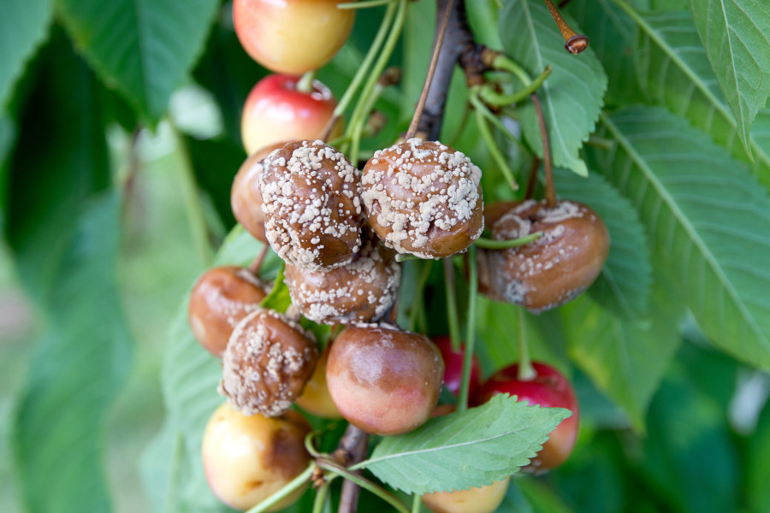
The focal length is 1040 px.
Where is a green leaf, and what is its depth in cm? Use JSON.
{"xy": [464, 447], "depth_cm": 18.6}
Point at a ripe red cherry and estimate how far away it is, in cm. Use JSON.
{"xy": [544, 397], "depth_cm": 21.0}
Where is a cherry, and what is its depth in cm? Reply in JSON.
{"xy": [310, 205], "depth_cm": 16.5}
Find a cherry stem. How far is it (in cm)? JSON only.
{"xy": [469, 332], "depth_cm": 20.0}
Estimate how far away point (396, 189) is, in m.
0.165
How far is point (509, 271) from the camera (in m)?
0.195
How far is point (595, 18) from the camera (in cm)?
23.3
